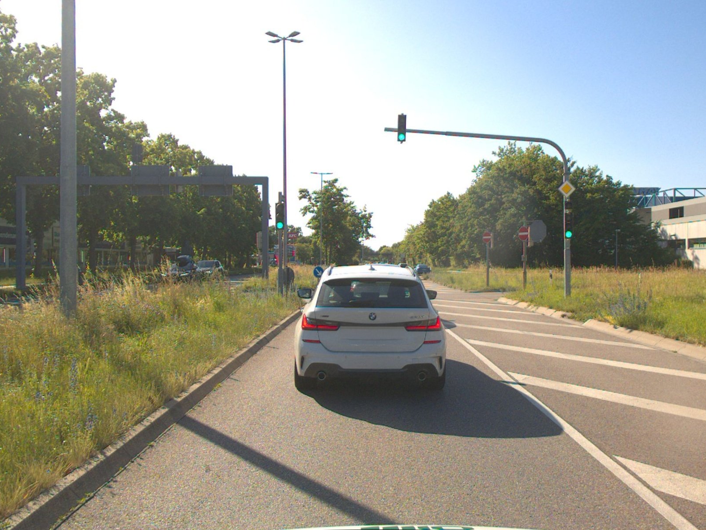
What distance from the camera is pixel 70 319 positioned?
10463mm

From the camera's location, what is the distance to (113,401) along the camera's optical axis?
6346 mm

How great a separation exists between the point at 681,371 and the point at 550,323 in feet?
27.2

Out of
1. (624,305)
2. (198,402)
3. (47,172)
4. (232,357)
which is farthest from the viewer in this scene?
(47,172)

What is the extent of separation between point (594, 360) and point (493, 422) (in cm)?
520

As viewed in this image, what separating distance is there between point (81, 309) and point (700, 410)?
8872 mm

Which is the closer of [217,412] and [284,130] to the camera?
[217,412]

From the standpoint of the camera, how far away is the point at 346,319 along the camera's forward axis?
7.65m

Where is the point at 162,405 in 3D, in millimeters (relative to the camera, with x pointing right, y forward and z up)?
(-1878, 7099, -1316)

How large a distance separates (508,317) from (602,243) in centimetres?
5934

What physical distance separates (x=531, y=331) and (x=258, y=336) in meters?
6.42

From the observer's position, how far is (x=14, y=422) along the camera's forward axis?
18.3 feet

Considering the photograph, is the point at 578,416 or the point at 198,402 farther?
the point at 198,402

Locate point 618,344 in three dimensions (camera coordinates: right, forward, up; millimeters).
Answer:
(5118, 13578, -1464)

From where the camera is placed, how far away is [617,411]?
737 centimetres

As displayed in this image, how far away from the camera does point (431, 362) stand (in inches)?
300

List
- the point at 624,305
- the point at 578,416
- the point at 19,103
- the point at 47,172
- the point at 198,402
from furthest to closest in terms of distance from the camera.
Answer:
the point at 47,172 → the point at 19,103 → the point at 624,305 → the point at 198,402 → the point at 578,416

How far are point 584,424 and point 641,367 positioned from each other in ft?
14.8

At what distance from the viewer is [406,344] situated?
25.2 feet

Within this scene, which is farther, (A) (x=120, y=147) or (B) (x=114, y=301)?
(A) (x=120, y=147)

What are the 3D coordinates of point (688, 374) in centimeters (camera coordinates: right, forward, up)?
(477, 996, -148)

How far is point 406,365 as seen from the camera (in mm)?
7593

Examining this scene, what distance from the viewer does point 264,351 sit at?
12083 mm
